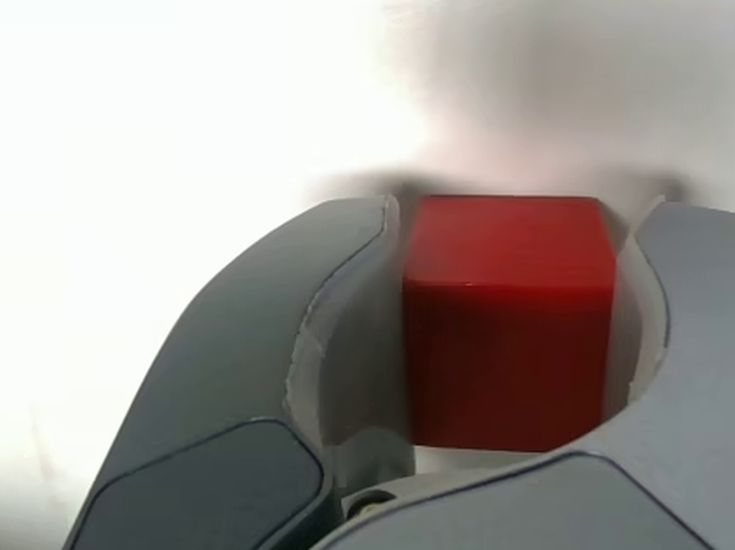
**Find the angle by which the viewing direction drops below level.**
60 deg.

